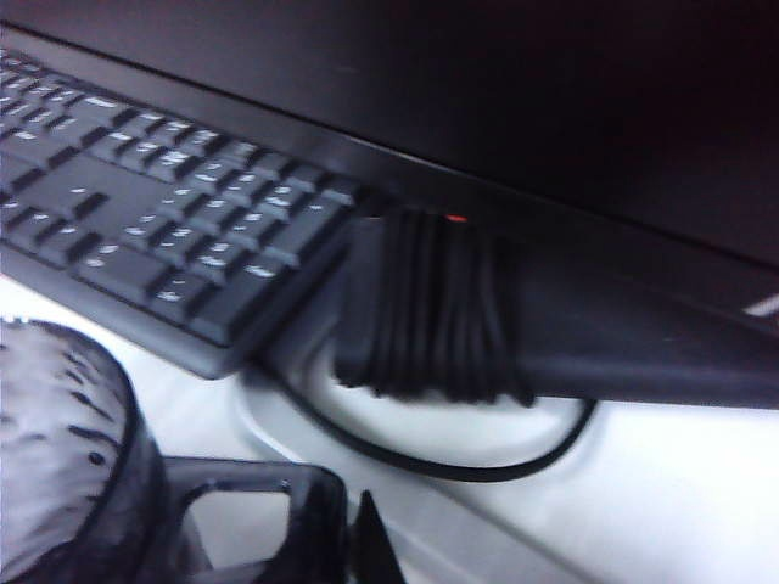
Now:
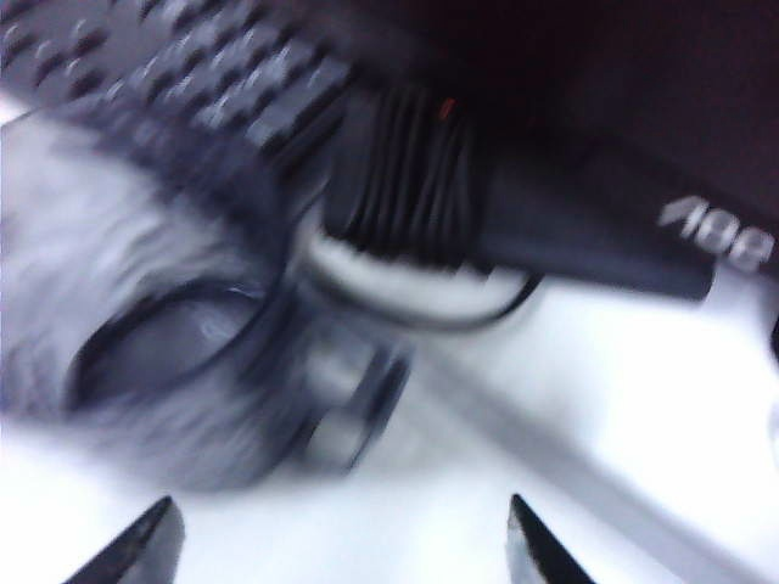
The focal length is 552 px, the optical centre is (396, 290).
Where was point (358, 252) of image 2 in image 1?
[378, 394]
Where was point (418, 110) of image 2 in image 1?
[425, 225]
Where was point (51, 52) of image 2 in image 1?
[45, 225]
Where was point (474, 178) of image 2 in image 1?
[499, 289]
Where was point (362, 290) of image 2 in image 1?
[389, 436]
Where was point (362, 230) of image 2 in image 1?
[379, 367]
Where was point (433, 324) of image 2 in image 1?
[480, 469]
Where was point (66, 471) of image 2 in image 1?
out of view
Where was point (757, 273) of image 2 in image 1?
out of view
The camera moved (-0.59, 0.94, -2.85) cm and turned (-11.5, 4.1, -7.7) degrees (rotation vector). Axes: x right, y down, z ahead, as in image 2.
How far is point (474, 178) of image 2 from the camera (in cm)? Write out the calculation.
In image 1: (499, 289)
Lens distortion: small
Corrected for the turn = (499, 289) rotated by (11.5, -4.1, 7.7) degrees = (467, 189)
Parallax in y = 189 - 178 = 11 px
Pixels from centre = 189 - 290 = -101 px
Depth = (focal length * move down - pixels from centre * move ahead) / parallax = (552 * 0.94 - (-101) * (-2.85)) / 11 = (518.88 - 287.85) / 11 = 231.03 / 11 = 21.0 cm
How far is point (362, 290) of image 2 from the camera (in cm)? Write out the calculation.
In image 1: (389, 436)
Lens distortion: small
Corrected for the turn = (389, 436) rotated by (11.5, -4.1, 7.7) degrees = (339, 318)
Parallax in y = 318 - 290 = 28 px
Pixels from centre = 318 - 290 = 28 px
Depth = (focal length * move down - pixels from centre * move ahead) / parallax = (552 * 0.94 - 28 * (-2.85)) / 28 = (518.88 - (-79.8)) / 28 = 598.68 / 28 = 21.4 cm
